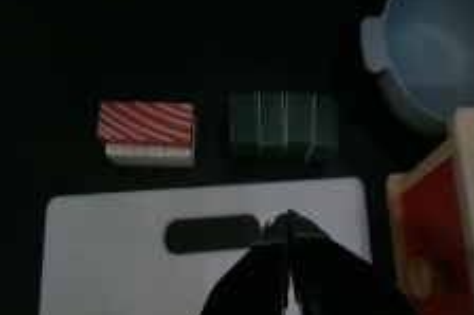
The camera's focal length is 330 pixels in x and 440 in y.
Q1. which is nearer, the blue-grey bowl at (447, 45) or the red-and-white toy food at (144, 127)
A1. That's the red-and-white toy food.

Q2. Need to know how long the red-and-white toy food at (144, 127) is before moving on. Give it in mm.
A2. Around 82 mm, longest side.

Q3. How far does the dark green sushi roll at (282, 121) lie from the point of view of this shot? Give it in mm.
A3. That's 284 mm.

